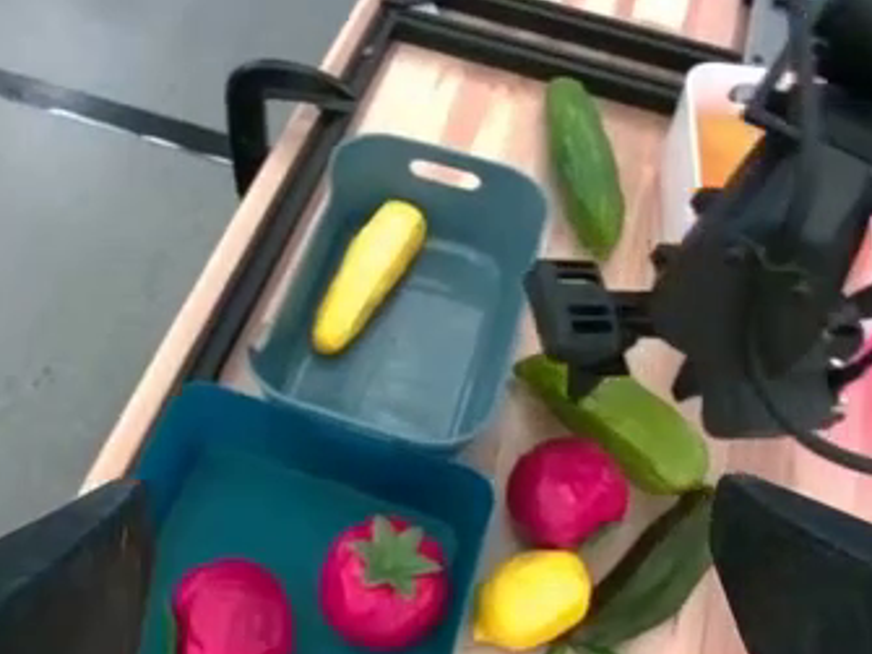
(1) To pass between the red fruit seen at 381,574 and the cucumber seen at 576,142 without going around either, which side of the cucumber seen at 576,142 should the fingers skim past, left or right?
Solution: Left
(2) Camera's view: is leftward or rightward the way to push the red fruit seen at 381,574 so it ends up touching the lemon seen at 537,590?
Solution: Rightward
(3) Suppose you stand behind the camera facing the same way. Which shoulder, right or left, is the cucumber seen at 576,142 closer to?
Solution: Right
